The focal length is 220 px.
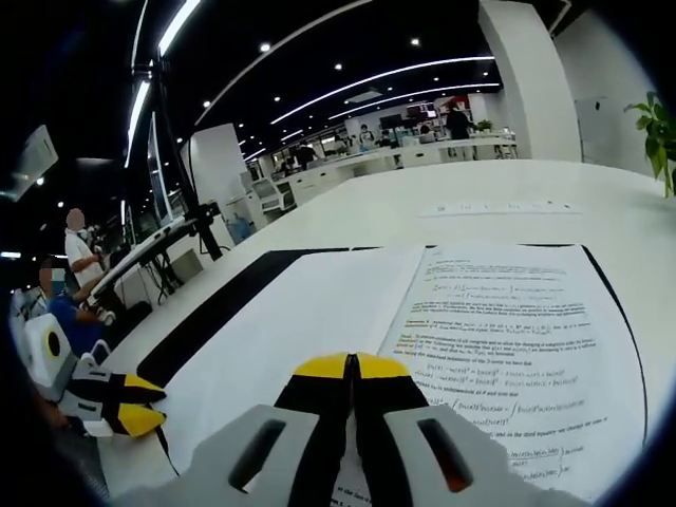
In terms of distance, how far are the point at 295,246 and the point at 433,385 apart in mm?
327

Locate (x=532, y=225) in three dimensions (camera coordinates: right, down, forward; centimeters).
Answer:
(24.0, -4.4, 21.2)

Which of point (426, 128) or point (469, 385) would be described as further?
point (426, 128)

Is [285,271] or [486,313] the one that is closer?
[486,313]

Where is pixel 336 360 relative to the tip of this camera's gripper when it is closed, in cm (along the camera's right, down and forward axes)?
(-0.9, -1.4, -2.8)

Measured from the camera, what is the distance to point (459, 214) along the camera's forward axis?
303 millimetres

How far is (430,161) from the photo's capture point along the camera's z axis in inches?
74.21

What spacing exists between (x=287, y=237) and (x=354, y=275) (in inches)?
10.50

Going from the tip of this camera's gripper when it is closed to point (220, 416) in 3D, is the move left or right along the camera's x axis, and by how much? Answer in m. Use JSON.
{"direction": "left", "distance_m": 0.093}

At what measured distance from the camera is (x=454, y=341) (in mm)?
116

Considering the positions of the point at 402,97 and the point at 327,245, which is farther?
the point at 402,97

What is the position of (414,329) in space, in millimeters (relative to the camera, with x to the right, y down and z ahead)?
(44, 46, 137)

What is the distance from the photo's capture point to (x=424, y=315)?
14.5 centimetres

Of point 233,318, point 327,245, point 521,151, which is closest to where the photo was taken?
point 233,318

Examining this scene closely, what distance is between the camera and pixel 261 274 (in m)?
0.32

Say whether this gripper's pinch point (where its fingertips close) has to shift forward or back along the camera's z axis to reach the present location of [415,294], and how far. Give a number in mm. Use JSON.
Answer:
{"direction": "forward", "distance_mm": 42}

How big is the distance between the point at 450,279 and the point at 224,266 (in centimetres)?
42.3

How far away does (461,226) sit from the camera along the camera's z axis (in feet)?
0.88

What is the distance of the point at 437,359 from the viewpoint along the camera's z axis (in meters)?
0.11

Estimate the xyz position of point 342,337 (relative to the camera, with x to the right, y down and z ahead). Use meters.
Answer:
(-0.003, 0.056, 0.154)

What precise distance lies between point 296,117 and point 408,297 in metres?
6.35

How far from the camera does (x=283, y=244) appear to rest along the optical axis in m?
0.42

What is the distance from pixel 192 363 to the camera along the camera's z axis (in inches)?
6.65

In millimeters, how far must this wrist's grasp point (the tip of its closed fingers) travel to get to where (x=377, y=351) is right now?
17

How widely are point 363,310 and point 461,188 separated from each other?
1.289 feet

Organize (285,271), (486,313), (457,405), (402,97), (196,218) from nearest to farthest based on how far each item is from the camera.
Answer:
(457,405) → (486,313) → (285,271) → (196,218) → (402,97)

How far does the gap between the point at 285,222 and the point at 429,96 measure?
6662 millimetres
